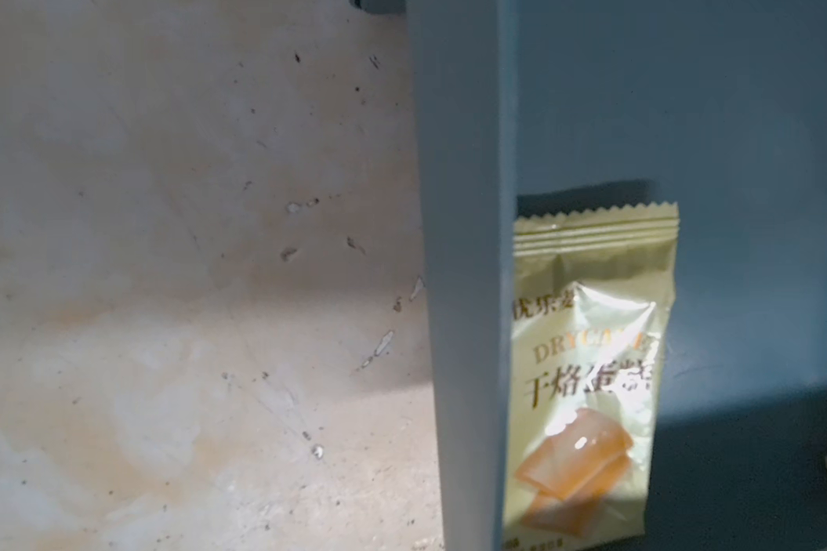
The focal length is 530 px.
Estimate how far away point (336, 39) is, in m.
0.17
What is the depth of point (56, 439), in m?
0.17
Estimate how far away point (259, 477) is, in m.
0.18
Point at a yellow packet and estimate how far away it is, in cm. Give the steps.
Pixel: (592, 303)
Opposite edges: (584, 547), (596, 210)
Size in the image = sqrt((596 - 584)^2 + (547 - 210)^2) = 337 px
Real size: about 7.1 cm
Distance from the camera = focal length * real size / size in the image = 530 * 7.1 / 337 = 11.2 cm
